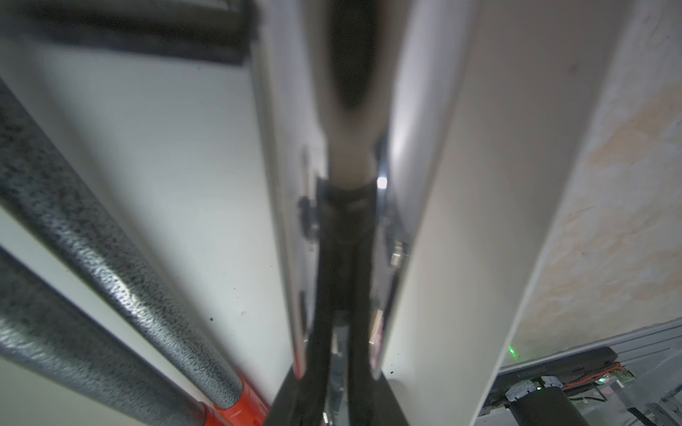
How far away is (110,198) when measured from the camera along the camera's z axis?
0.105 m

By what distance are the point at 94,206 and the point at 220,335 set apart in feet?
0.396

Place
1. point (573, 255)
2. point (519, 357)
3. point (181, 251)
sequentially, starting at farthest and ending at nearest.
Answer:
point (519, 357) → point (573, 255) → point (181, 251)

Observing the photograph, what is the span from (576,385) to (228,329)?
448 mm

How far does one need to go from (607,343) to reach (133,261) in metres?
0.462

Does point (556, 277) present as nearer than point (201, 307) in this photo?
No

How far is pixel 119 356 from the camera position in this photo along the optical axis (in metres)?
0.114

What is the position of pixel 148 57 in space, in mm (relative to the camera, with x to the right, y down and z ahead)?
(-63, -52, 80)

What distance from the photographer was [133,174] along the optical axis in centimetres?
10.0

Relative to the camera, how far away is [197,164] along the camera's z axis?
104 millimetres

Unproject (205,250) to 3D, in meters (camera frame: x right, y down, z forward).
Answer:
(-0.072, 0.013, 0.130)

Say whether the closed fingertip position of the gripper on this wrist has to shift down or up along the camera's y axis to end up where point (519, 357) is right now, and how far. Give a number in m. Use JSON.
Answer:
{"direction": "down", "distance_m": 0.093}

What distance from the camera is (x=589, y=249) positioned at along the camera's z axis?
187 mm

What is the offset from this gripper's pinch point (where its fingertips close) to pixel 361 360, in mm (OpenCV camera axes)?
(7, -11, -21)

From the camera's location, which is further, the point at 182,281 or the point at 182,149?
the point at 182,281

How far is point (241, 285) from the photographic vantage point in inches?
5.92

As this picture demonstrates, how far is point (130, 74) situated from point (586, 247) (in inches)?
11.53

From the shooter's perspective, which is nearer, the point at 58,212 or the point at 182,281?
the point at 58,212

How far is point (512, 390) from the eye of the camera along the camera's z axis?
293 millimetres

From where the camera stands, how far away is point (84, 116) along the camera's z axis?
0.282 ft

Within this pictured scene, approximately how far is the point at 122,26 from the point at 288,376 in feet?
0.385

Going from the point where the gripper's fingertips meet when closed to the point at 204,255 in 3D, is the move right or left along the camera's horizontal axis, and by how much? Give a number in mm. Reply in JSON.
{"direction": "left", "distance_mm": 74}

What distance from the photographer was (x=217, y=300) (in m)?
0.154

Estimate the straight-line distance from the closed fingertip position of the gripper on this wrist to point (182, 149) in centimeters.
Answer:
10.3

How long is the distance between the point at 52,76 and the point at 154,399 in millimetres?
149

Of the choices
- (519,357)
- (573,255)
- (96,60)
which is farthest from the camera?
(519,357)

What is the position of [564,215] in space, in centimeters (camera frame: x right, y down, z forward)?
(15.6, -0.6, 16.4)
